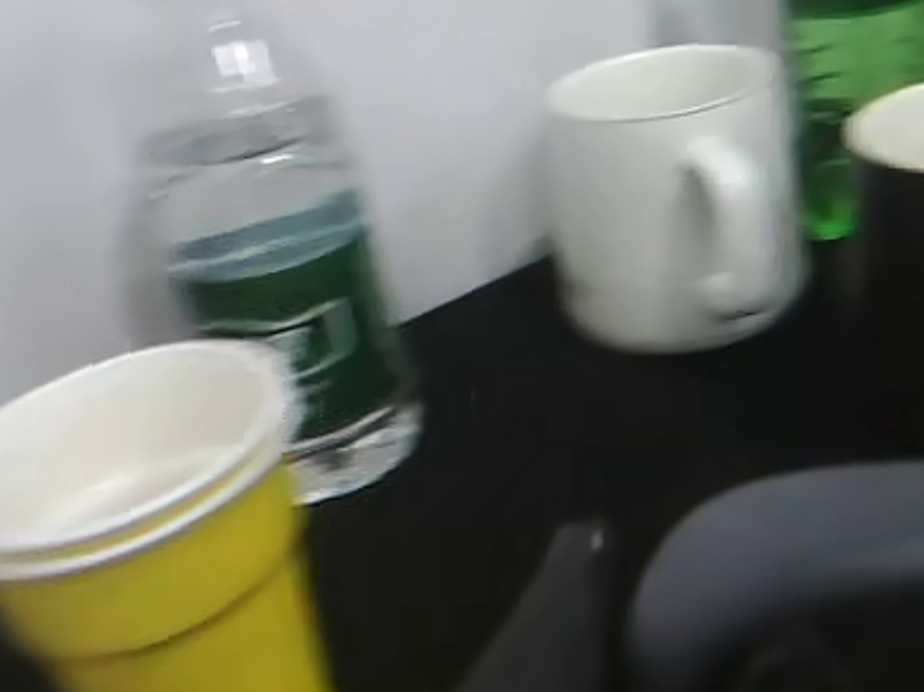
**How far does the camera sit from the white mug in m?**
0.368

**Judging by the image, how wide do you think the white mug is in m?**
0.086

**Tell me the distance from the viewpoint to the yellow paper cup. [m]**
0.225

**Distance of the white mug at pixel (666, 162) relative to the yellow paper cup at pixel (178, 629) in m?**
0.204

